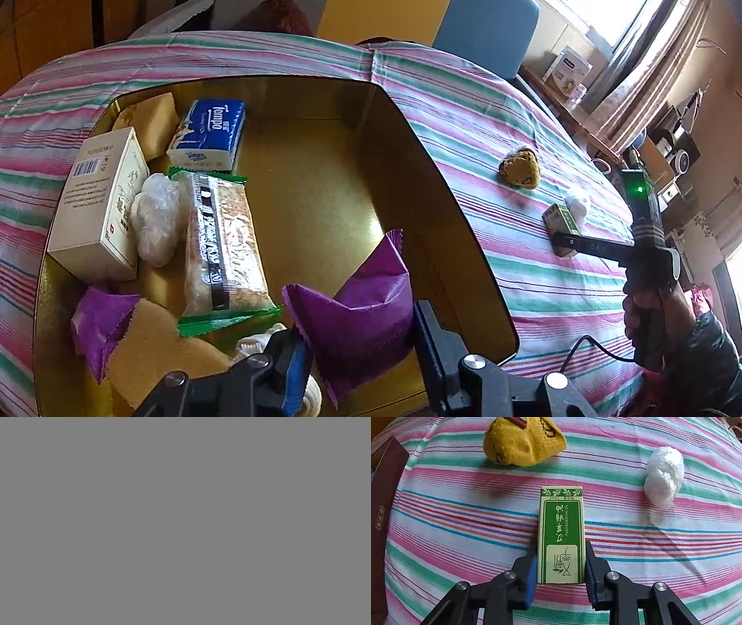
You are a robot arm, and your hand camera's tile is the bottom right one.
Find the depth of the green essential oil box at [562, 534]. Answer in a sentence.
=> In this image, the depth of the green essential oil box at [562, 534] is roughly 10.5 cm.
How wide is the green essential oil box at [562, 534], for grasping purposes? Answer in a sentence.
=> A grasp on the green essential oil box at [562, 534] requires a jaw opening of about 3.0 cm.
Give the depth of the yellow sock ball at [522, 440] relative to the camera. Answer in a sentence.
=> The distance between the lens and the yellow sock ball at [522, 440] is 13.2 cm.
